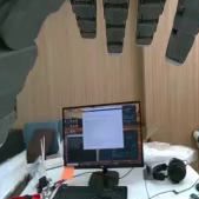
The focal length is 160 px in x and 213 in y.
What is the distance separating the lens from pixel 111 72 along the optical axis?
2.677 m

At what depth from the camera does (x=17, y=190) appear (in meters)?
1.161

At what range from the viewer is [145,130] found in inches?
89.31

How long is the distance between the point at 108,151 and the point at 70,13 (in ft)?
7.086

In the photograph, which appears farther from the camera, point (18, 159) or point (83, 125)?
point (18, 159)

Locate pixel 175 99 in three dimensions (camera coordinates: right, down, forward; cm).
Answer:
(119.7, 0.0, 247.5)

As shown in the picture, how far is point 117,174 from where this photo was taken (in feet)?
3.634

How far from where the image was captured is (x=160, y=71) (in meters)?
2.458

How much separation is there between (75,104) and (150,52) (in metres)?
1.344

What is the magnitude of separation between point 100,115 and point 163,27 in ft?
6.234

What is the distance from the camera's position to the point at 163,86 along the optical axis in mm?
2466

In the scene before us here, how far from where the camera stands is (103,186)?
100.7 centimetres

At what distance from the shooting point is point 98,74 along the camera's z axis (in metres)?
2.688

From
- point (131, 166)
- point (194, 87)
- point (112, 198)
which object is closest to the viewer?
point (112, 198)

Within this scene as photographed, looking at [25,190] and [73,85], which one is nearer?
[25,190]

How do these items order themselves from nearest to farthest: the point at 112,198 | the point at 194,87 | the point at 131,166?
the point at 112,198, the point at 131,166, the point at 194,87

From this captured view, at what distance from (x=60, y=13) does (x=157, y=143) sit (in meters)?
2.224

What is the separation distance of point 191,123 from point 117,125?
196.5cm

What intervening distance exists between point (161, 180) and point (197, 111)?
6.224ft

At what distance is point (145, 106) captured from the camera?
250.9cm

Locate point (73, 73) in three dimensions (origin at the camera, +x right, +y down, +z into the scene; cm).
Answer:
(-42.8, -32.4, 271.0)

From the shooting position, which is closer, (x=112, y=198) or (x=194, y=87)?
(x=112, y=198)

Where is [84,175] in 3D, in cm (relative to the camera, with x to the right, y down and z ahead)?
(-11.1, 42.1, 117.3)
